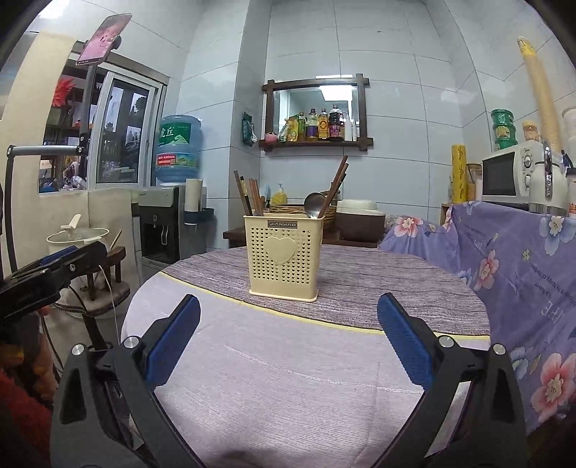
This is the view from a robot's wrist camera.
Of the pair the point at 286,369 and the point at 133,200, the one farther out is the point at 133,200.
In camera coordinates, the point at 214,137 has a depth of 118.0 centimeters.
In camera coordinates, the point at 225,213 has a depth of 122.1 centimeters.
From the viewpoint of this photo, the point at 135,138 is 105.2 centimeters away.
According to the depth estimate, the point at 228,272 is 53.5 centimeters from the camera.
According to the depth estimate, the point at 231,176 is 121.0 centimeters from the camera.
